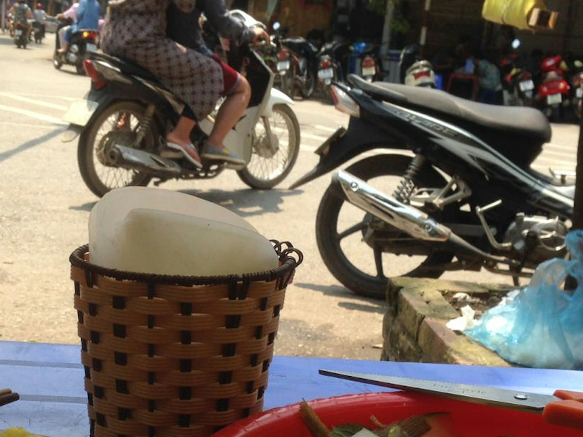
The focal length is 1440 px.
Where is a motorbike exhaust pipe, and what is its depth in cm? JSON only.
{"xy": [404, 215], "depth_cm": 361.1}
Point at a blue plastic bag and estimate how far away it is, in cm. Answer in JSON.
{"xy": [547, 316], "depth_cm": 255.1}
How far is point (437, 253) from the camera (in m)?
3.750
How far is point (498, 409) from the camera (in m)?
1.502
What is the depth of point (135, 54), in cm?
464.1
